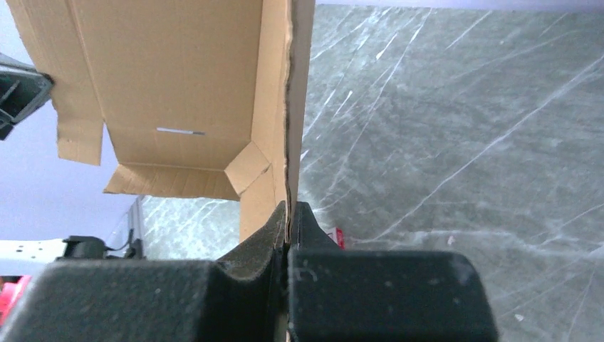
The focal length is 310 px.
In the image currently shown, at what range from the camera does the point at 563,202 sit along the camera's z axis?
243mm

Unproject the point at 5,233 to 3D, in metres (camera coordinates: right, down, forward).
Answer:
(-0.787, 0.166, 0.797)

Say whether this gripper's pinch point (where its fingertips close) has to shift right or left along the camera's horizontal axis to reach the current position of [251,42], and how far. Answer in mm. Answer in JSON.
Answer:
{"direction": "left", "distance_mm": 53}

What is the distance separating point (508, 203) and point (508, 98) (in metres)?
0.112

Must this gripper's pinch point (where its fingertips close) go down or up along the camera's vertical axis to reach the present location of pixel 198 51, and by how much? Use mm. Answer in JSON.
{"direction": "up", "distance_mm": 145}

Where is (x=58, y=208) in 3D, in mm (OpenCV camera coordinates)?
(-680, 106, 833)

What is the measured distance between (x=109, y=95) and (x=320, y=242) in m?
0.378

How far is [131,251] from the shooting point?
73.9 cm

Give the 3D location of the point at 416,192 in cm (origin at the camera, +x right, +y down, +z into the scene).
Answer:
(11.7, 2.5, 33.2)

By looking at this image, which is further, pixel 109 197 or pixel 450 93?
pixel 109 197

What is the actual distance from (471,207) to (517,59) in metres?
0.169

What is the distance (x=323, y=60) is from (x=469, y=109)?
0.318 m

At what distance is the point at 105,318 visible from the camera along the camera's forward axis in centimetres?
3.0

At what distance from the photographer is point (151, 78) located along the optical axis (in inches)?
13.76

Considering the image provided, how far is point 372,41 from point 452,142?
25.4 cm

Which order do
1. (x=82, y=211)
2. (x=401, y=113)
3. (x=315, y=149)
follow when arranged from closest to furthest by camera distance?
1. (x=401, y=113)
2. (x=315, y=149)
3. (x=82, y=211)

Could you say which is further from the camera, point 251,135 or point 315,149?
point 315,149

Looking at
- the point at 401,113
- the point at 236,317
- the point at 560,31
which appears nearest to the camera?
the point at 236,317

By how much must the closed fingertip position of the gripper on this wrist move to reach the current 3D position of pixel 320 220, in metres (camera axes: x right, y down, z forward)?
(0.022, 0.048, 0.257)

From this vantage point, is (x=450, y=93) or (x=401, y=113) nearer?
(x=450, y=93)

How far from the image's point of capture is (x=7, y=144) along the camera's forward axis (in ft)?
2.356

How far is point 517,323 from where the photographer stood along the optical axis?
0.752 ft

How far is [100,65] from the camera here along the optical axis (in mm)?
336

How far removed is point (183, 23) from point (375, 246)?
1.001 feet

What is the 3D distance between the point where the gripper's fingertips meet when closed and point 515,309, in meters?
0.205

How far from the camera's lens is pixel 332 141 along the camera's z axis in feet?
1.506

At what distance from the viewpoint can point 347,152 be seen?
1.402 ft
